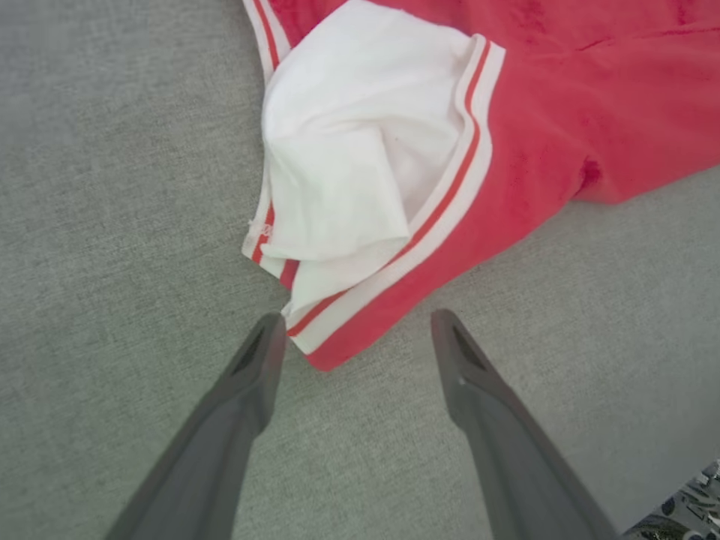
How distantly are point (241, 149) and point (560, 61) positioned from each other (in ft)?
0.53

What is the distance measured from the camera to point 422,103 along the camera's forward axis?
14.2cm

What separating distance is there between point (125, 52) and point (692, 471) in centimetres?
36.0

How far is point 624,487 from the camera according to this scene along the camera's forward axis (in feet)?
0.62

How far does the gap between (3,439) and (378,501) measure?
14.1cm

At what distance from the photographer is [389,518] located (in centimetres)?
15.6

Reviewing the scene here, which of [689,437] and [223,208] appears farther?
[689,437]

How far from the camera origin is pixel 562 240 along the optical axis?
18.1cm

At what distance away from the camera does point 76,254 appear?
0.14 m

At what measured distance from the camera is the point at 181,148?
0.484 feet

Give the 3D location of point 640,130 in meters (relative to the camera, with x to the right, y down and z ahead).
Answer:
(0.144, -0.071, 0.181)

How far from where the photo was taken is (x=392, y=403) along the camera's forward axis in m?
0.16

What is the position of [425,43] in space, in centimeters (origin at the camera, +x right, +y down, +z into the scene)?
(2.7, -9.3, 14.7)

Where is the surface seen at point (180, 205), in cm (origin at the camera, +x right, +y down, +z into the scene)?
(-7.1, -2.6, 14.5)

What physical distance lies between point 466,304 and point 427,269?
1.39 inches

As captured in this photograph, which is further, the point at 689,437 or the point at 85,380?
the point at 689,437

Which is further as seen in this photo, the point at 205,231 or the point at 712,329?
the point at 712,329

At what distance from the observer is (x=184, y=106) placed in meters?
0.15

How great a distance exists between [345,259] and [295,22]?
0.378 ft

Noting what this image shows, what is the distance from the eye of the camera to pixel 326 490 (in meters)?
0.15

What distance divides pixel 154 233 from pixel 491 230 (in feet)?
0.44
